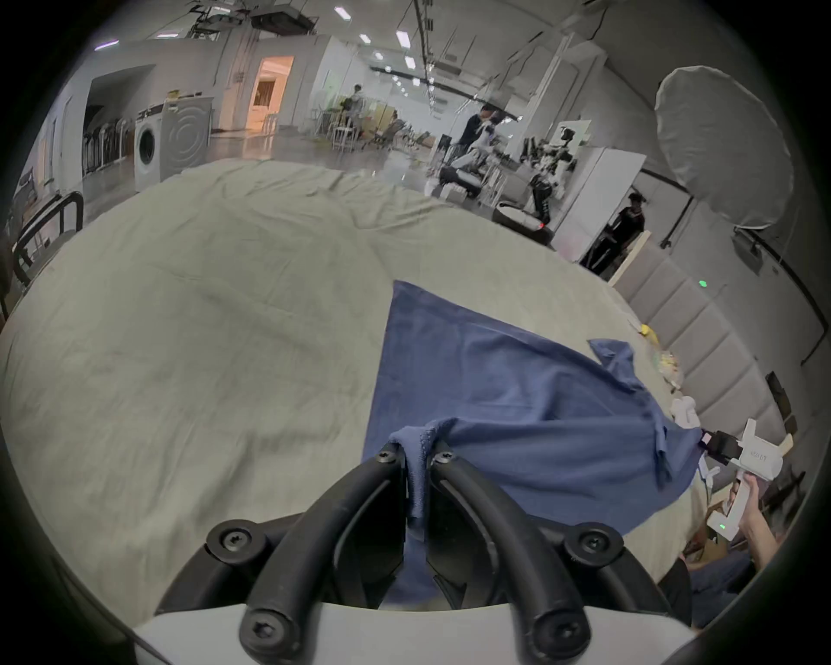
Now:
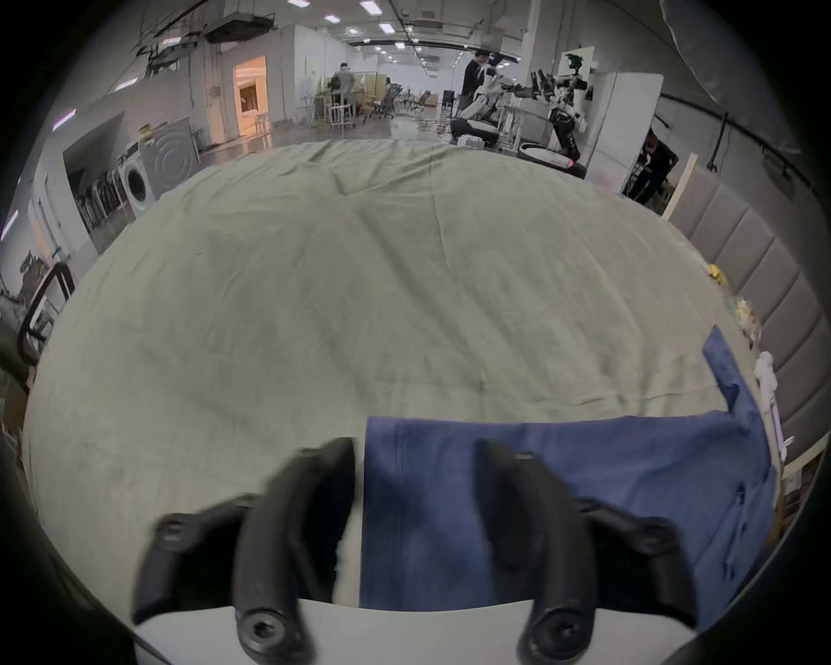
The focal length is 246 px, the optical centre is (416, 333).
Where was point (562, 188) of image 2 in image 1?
[515, 251]
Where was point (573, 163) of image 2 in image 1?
[542, 226]
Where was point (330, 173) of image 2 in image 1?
[346, 206]
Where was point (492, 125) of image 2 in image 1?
[478, 178]
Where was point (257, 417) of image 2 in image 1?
[310, 346]
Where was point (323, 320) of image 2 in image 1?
[350, 305]
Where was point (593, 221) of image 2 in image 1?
[530, 280]
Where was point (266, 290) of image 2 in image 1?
[312, 280]
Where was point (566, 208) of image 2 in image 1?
[512, 267]
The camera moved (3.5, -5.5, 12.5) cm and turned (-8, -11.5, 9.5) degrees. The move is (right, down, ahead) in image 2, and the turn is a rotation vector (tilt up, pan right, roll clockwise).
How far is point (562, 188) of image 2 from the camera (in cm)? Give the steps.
In image 1: (515, 251)
Lens distortion: too large to triangulate
Depth: about 43.4 cm
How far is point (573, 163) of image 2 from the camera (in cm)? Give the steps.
In image 1: (542, 226)
Lens distortion: too large to triangulate
Depth: about 169.6 cm
